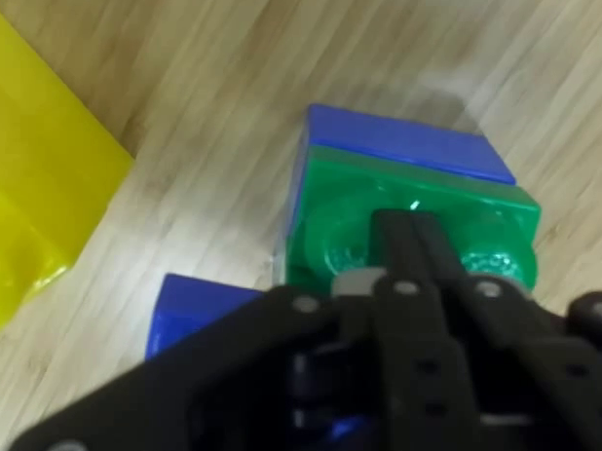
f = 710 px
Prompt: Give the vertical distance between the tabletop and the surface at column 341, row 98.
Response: It's 0.000 m up.

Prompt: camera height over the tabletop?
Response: The camera is at 0.232 m.

